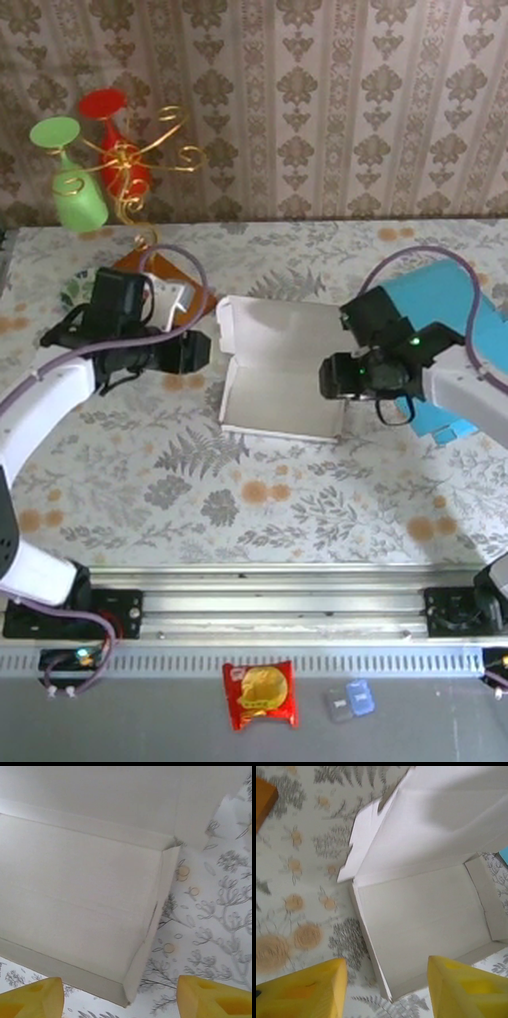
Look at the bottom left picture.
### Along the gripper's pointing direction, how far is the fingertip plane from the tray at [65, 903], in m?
0.130

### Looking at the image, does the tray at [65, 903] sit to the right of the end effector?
Nope

